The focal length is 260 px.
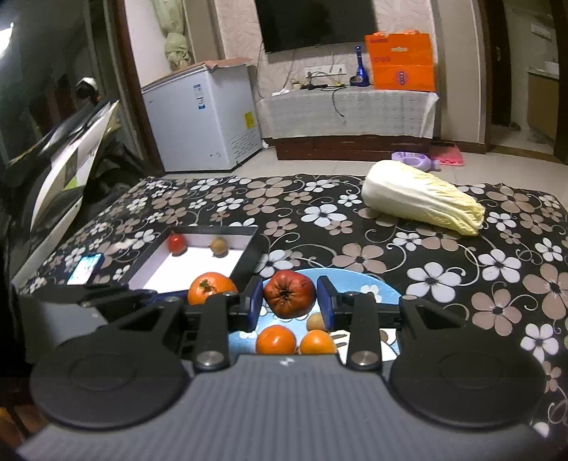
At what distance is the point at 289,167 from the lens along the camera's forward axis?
190.3 cm

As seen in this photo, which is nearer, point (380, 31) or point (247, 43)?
point (380, 31)

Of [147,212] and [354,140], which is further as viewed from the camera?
[354,140]

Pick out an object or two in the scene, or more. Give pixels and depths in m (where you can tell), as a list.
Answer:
- small brown fruit (316, 322)
- dark red wrinkled fruit (289, 293): 0.131 m
- phone (85, 268): 0.410 m

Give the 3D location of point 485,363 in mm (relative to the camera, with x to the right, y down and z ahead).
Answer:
(49, 36, 44)

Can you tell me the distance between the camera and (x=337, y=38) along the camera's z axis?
164.6 centimetres

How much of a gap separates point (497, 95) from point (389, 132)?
1.94m

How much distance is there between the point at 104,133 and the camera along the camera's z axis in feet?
3.48

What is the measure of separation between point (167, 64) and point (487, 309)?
286.2 centimetres

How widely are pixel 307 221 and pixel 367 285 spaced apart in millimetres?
192

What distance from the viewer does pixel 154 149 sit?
7.107 feet

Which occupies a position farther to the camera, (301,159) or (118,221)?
(301,159)

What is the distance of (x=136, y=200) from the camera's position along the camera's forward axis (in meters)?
0.68

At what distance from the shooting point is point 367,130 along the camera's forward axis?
5.371ft

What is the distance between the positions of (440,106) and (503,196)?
1653mm

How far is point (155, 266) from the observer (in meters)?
0.39

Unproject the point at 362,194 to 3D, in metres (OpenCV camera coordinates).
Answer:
(0.121, -0.038, 0.414)

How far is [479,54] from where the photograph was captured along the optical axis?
1260mm
